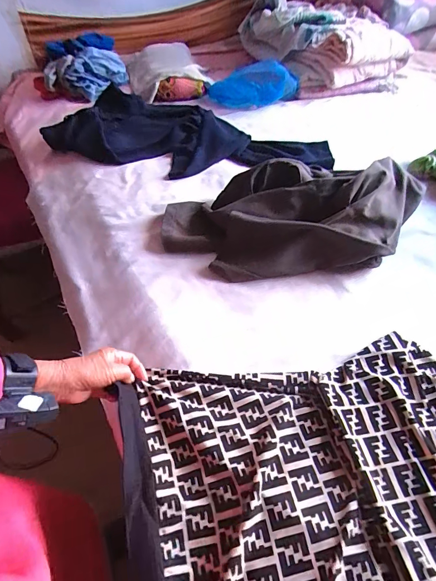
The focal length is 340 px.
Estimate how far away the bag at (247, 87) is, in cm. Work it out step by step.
Endpoints: (211, 100), (294, 75)
Actual size ≈ 27.9 cm
Size in pixels = √((294 - 211)² + (100 - 75)²) = 87 px
Distance from the camera = focal length · actual size / size in pixels = 340 · 27.9 / 87 = 109.0 cm
